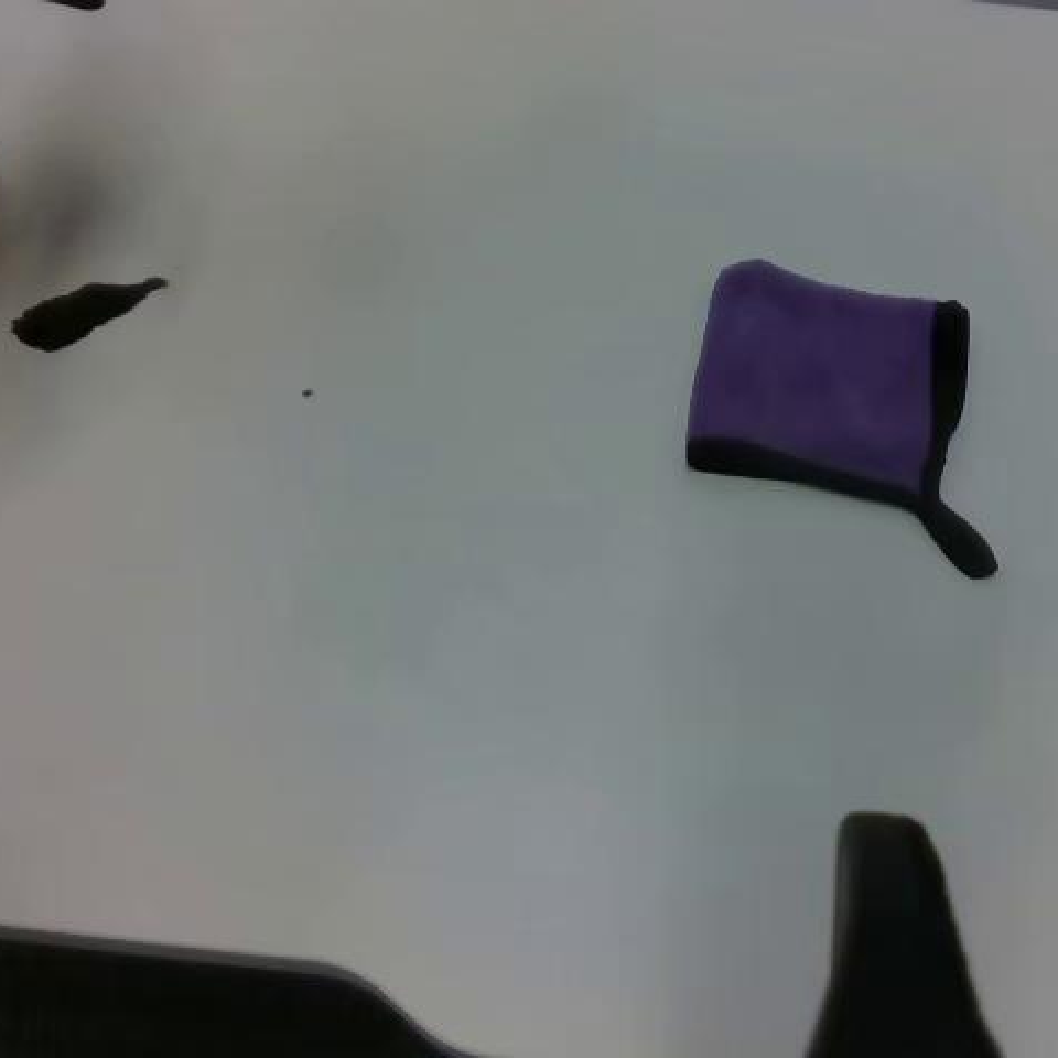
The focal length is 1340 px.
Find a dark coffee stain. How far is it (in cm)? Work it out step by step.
Location: (54, 325)
Opposite edges: (22, 341), (139, 283)
Apparent span = √((139 − 22)² + (341 − 283)²) = 131 px
Real span ≈ 5.7 cm
Depth = focal length × real span / apparent span = 1340 × 5.7 / 131 = 58.3 cm
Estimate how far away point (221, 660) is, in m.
0.518
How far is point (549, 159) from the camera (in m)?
0.679
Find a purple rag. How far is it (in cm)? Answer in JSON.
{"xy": [827, 386], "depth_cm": 58.6}
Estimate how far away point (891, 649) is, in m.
0.533
